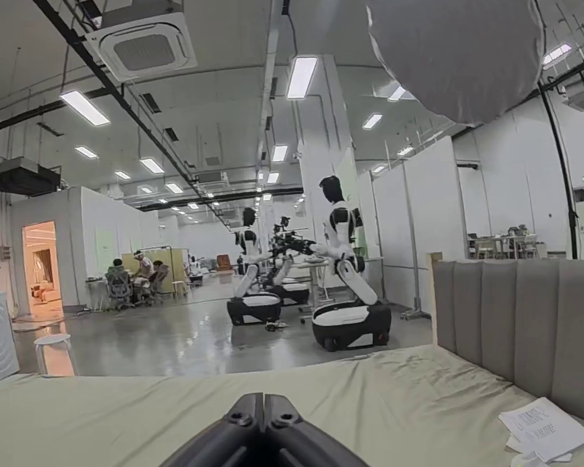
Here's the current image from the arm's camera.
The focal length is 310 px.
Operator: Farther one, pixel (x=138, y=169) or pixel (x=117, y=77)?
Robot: pixel (x=138, y=169)
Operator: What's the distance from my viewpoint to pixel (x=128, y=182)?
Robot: roughly 8.32 meters
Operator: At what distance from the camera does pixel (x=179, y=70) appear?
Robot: roughly 6.38 meters
